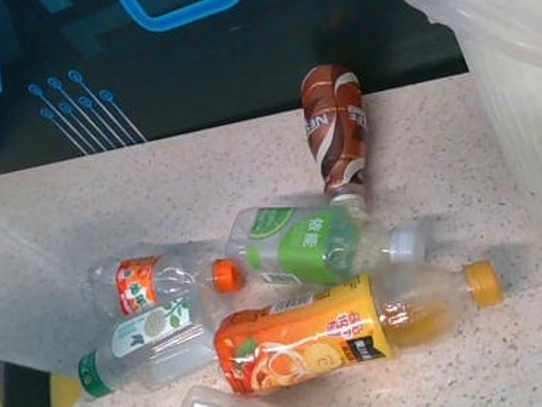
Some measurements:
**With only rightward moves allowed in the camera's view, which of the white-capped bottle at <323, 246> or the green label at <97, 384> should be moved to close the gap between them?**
the green label

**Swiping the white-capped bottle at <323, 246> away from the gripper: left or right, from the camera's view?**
right

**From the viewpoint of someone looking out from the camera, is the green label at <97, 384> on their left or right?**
left

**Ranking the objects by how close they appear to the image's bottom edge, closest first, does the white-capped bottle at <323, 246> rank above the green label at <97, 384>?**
no

